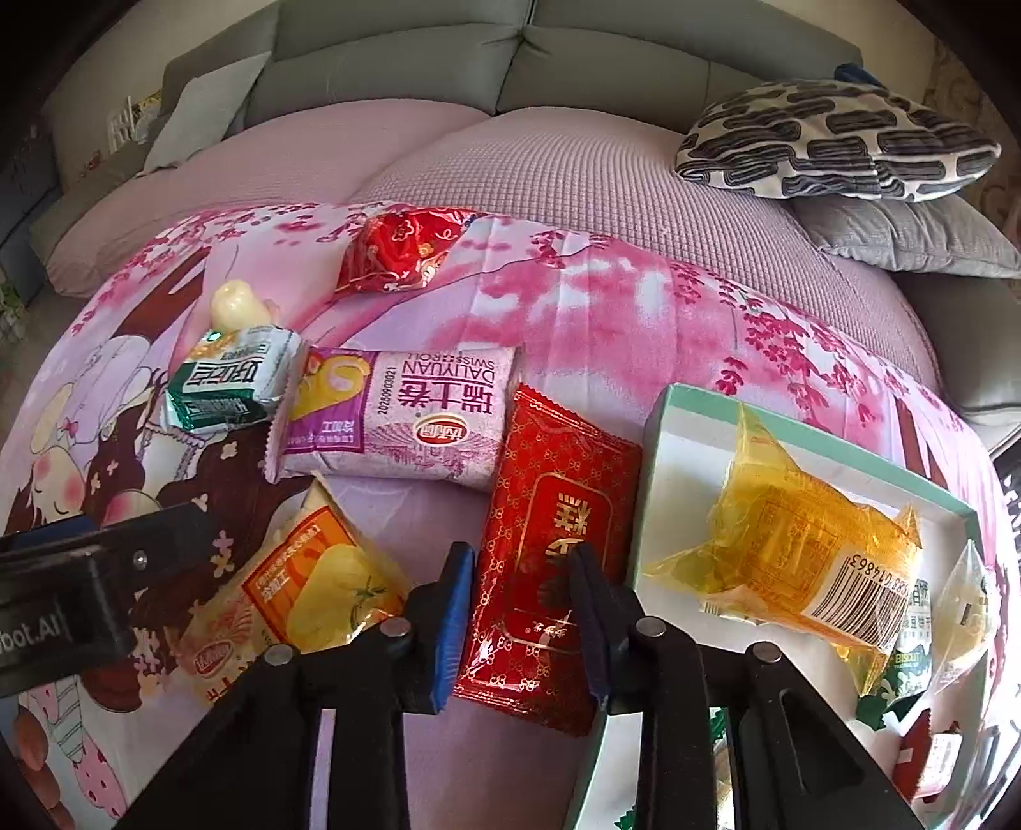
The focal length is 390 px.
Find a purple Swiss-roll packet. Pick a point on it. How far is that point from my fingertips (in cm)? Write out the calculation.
Where the fingertips would meet: at (521, 559), depth: about 12.9 cm
Purple Swiss-roll packet: at (408, 415), depth: about 13.4 cm
Ahead = object depth - fingertip depth = 13.4 - 12.9 = 0.5 cm
Right of the fingertips: about -4.0 cm
Down from the fingertips: about -4.9 cm
Distance = sqrt(ahead^2 + right^2 + down^2) = sqrt(0.5^2 + (-4.0)^2 + (-4.9)^2) = 6.3 cm
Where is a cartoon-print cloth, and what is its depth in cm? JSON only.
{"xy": [606, 307], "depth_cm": 20.9}
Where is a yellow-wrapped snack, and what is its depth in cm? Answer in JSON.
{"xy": [804, 543], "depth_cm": 8.4}
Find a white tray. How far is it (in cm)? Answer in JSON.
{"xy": [676, 409], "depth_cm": 15.6}
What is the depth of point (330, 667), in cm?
6.2
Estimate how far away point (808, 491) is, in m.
0.089
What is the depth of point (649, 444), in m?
0.149
